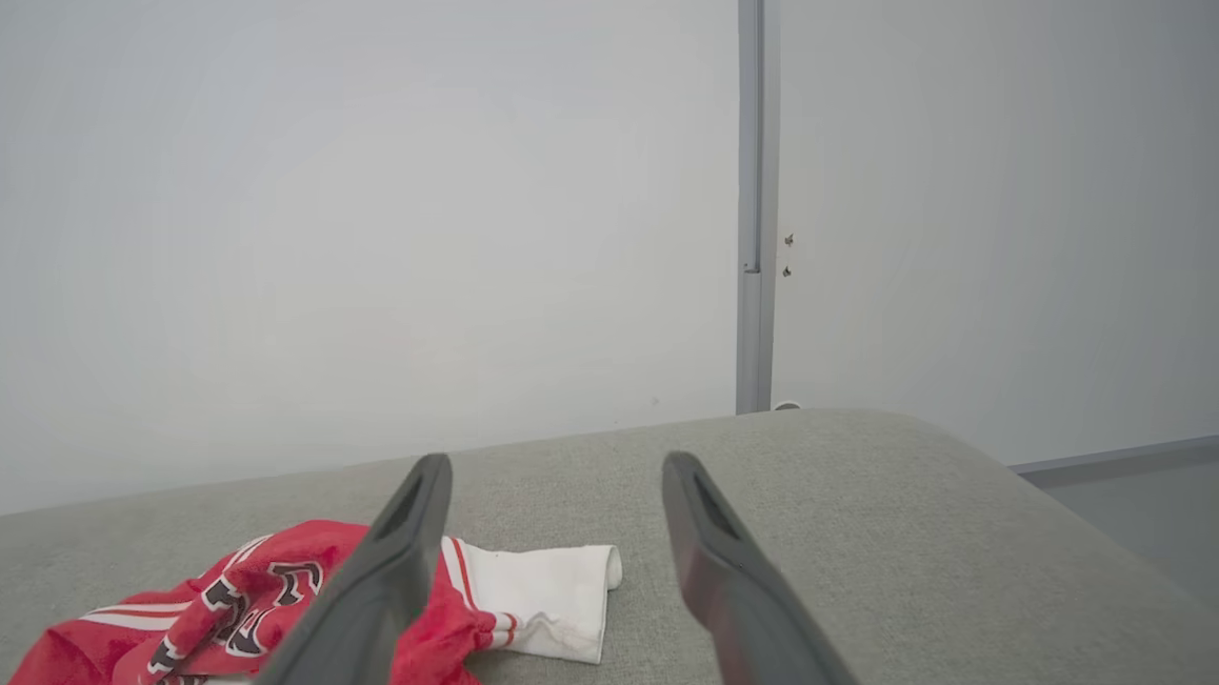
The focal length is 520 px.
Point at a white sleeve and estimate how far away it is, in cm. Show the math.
Pixel: (542, 587)
Edges: (527, 652), (532, 551)
Apparent size = sqrt((532 - 527)**2 + (652 - 551)**2) = 101 px
True size ~ 5.3 cm
Depth = focal length * true size / apparent size = 520 * 5.3 / 101 = 27.3 cm
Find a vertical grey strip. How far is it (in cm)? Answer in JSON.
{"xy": [758, 198], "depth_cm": 60.5}
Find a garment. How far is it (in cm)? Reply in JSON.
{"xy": [163, 645], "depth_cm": 22.7}
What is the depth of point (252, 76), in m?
0.496
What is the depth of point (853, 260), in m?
0.646
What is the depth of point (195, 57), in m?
0.486
